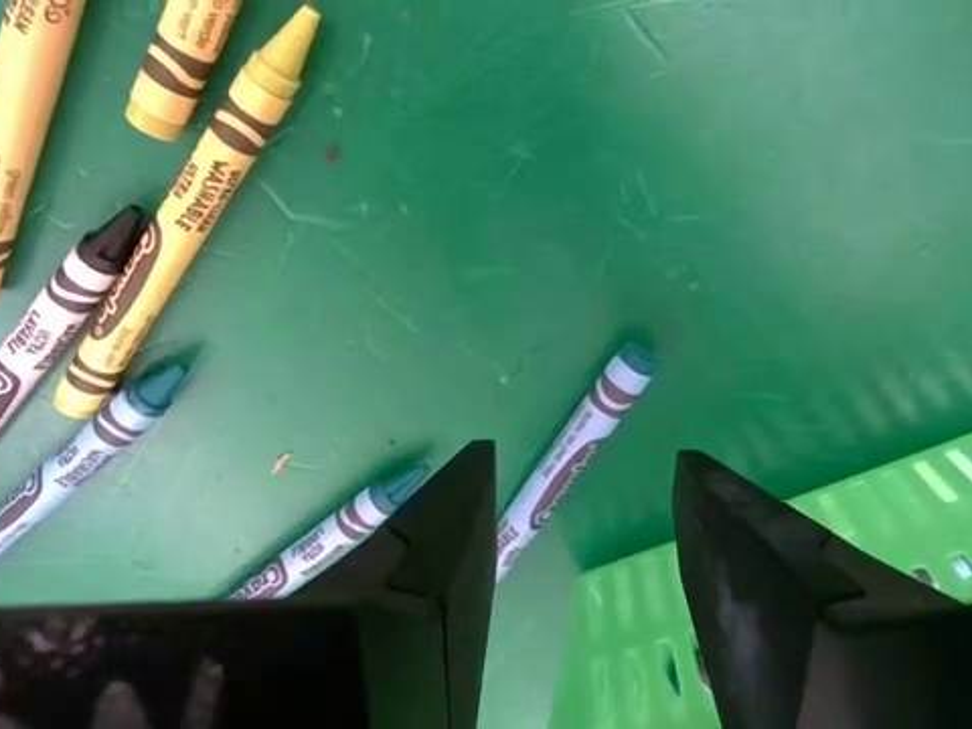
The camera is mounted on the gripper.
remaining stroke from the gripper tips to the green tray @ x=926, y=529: 14mm
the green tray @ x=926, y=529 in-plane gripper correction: right 69mm; down 19mm
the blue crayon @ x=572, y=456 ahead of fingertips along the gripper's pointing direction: 28mm
